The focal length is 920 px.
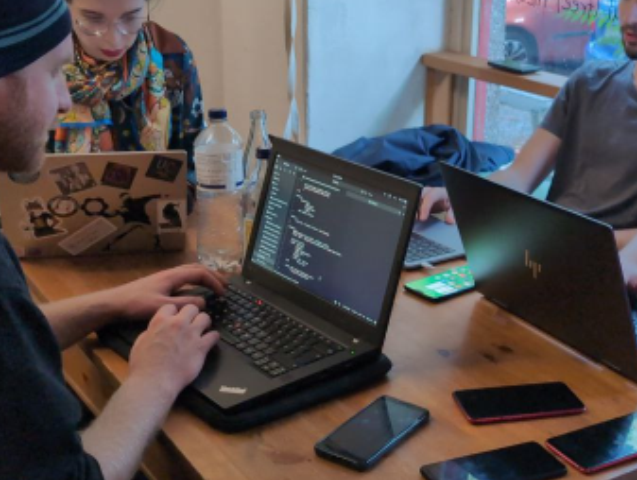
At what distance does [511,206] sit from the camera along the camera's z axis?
1.27 m

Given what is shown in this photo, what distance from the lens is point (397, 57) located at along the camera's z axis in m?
2.89

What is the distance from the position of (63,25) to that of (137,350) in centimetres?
42

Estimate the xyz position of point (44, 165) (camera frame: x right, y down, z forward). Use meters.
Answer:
(-0.45, -0.12, 1.55)

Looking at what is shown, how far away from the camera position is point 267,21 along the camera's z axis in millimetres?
2847

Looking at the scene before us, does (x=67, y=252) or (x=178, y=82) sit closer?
(x=67, y=252)

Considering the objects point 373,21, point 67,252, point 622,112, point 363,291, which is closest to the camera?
point 363,291

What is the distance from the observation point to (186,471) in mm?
1085

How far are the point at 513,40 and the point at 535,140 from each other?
0.67 metres

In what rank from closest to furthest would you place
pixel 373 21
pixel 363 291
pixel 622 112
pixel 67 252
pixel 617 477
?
pixel 617 477, pixel 363 291, pixel 67 252, pixel 622 112, pixel 373 21

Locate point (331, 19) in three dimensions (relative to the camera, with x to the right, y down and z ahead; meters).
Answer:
(0.04, -0.66, 2.72)

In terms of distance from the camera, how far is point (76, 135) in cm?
198

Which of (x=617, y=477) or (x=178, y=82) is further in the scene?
(x=178, y=82)

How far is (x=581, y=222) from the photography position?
114 cm

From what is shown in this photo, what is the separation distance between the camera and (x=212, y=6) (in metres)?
3.10

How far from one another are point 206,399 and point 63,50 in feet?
1.54

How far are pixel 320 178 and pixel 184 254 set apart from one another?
1.49 feet

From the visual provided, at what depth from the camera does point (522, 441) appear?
42.9 inches

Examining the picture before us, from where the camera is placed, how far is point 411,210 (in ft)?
3.84

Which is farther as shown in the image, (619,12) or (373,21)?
(373,21)

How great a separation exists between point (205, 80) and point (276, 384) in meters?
2.19

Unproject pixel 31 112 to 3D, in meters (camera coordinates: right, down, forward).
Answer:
(-0.34, -0.15, 1.13)

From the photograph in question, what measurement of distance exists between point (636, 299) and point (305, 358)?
1.88 feet
